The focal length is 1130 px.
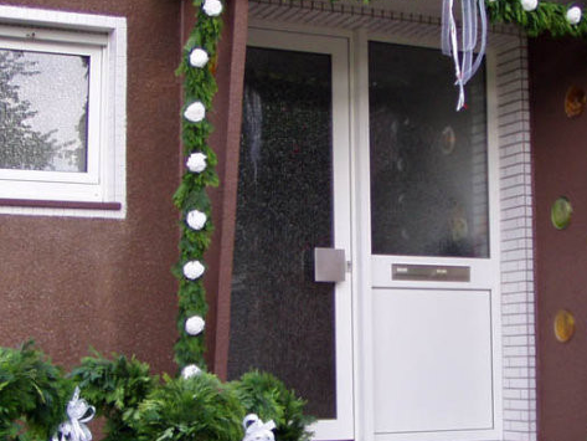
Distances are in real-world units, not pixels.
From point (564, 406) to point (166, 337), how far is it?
246 cm

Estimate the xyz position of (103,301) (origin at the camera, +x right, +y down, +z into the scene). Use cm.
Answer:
(-99, 42, 593)

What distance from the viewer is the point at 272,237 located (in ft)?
21.6

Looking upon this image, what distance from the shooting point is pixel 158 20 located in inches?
246

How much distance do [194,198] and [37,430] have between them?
1968mm

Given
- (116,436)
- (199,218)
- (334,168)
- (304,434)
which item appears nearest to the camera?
(304,434)

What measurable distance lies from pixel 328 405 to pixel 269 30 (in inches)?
89.0

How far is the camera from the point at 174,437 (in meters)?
2.85

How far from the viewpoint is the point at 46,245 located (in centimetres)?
584

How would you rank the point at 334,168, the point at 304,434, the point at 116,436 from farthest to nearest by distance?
1. the point at 334,168
2. the point at 116,436
3. the point at 304,434

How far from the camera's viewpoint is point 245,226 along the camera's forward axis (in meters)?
6.53

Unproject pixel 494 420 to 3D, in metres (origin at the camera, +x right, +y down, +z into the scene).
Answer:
(1.28, 1.27, 7.06)

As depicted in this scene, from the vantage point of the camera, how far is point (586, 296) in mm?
6632

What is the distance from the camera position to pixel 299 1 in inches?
262

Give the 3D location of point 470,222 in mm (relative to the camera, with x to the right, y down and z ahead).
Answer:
(1145, 16, 7232)

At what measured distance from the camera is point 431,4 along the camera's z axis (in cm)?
672

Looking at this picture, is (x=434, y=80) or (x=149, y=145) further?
(x=434, y=80)

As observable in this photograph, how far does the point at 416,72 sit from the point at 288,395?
13.8 ft

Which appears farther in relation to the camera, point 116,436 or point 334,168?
point 334,168

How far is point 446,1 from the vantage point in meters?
6.03

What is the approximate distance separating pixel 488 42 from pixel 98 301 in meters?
3.10

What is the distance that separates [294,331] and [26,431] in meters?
2.66

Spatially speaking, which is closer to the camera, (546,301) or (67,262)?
(67,262)
